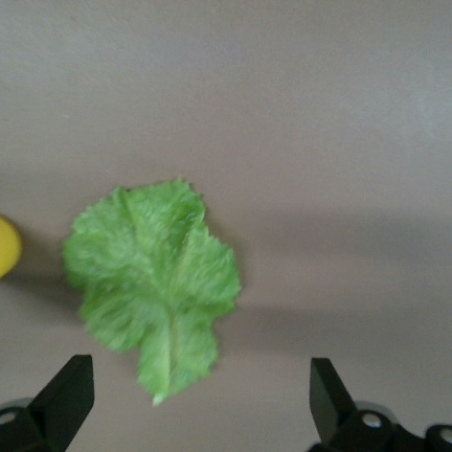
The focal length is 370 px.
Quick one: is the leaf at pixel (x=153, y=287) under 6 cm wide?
No.
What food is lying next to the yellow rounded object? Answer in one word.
Lettuce
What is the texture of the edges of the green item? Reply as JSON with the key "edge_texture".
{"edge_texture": "ruffled"}
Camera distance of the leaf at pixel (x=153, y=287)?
24.8 cm.
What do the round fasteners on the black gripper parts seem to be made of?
Metal
